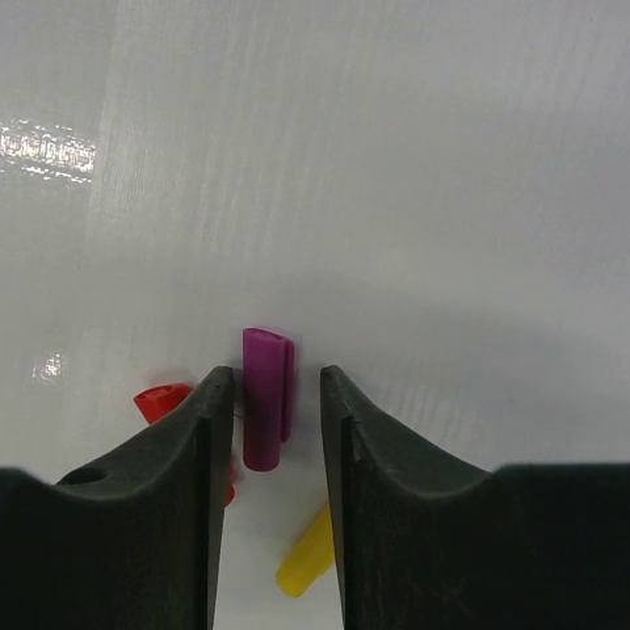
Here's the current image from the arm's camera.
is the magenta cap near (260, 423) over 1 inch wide No.
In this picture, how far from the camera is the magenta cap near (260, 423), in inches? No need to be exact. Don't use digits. Six inches.
